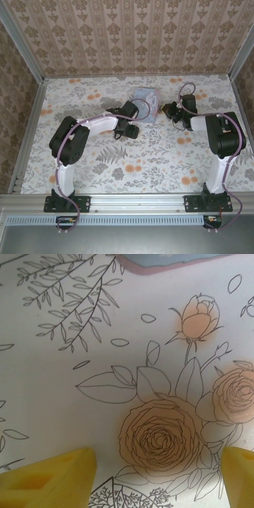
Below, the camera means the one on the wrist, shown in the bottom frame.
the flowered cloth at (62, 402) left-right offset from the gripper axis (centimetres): 4.2 to the left
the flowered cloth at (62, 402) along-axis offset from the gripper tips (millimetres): 7
